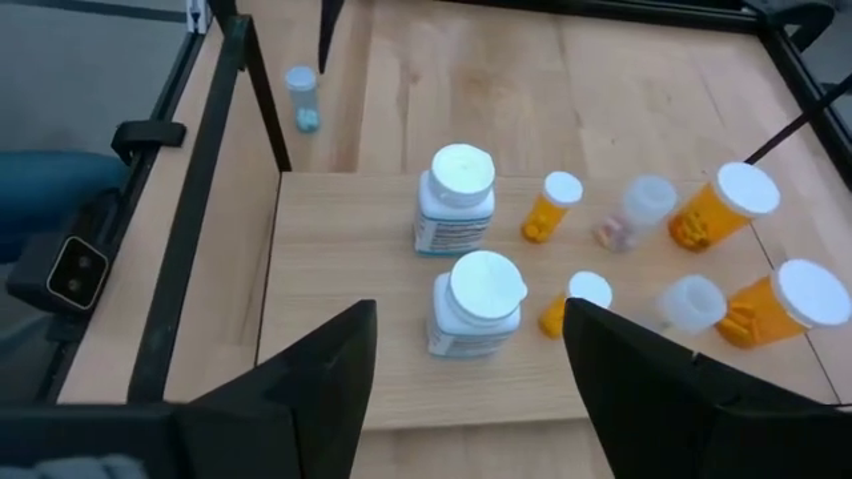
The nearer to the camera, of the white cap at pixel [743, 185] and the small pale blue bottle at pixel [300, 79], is the white cap.
